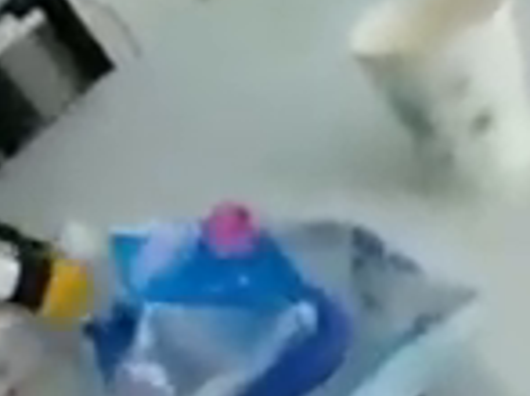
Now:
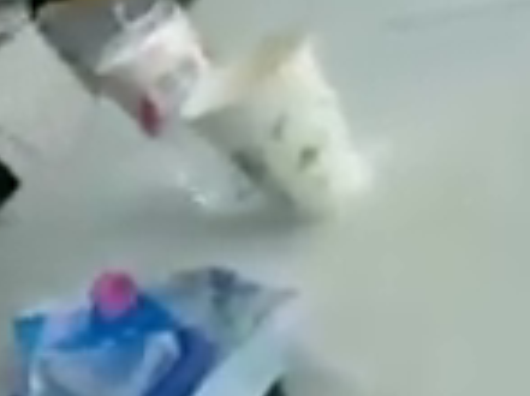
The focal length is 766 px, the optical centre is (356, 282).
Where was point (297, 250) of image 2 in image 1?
[454, 220]
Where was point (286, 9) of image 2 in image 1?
out of view
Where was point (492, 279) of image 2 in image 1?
out of view
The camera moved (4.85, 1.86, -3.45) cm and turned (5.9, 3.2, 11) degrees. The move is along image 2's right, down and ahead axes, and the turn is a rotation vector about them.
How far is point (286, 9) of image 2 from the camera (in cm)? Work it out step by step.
Match in image 1: out of view, so can't triangulate
Estimated depth ≈ 67.4 cm
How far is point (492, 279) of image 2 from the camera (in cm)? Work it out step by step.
Match in image 1: out of view, so can't triangulate
Estimated depth ≈ 29.3 cm
